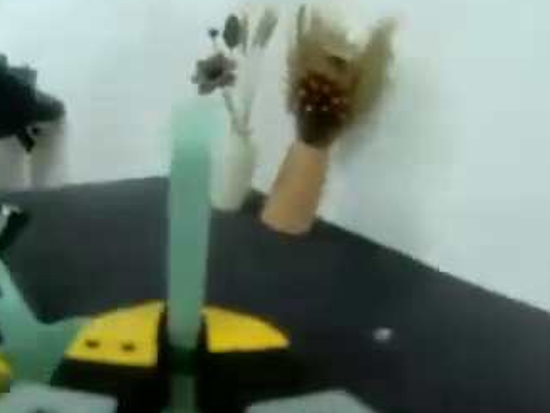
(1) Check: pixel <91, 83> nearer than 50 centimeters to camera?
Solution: nope
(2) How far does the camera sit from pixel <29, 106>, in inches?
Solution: 34.2
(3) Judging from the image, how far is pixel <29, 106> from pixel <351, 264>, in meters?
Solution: 1.015
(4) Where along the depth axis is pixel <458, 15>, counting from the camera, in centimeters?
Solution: 48.9
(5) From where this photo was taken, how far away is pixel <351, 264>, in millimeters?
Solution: 514
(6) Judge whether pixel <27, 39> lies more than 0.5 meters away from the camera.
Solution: yep
